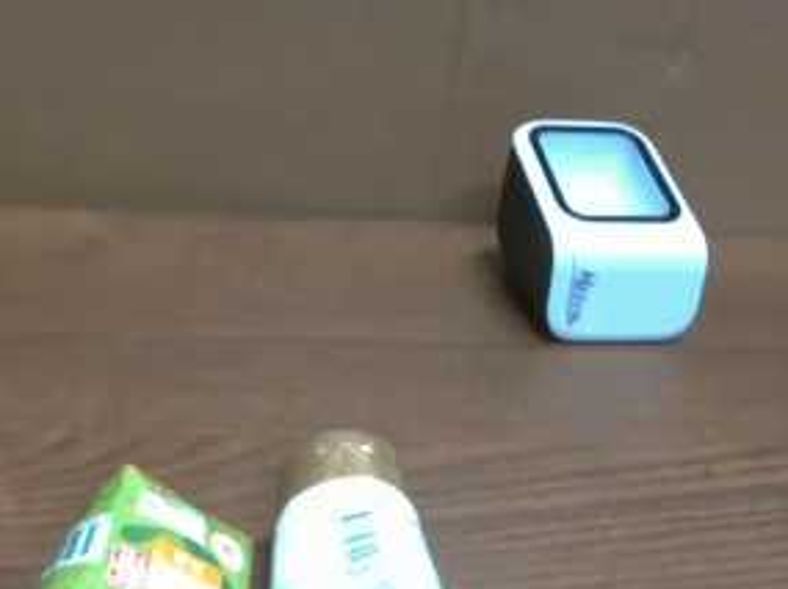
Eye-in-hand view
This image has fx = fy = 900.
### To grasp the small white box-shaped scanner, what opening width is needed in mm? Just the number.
110

